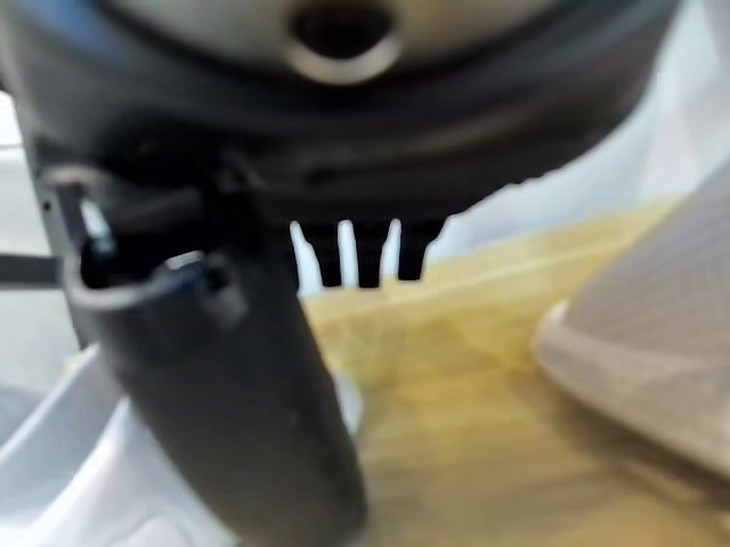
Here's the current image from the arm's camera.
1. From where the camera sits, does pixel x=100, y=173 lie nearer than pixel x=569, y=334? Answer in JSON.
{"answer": true}
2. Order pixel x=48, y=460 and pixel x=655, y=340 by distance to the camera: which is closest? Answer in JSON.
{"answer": "pixel x=655, y=340"}
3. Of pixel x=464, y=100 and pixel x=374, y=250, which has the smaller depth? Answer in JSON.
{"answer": "pixel x=464, y=100"}
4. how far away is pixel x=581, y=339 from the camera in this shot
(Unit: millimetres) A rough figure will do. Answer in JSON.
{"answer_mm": 115}
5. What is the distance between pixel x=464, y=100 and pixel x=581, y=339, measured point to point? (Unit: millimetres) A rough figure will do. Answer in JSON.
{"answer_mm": 100}
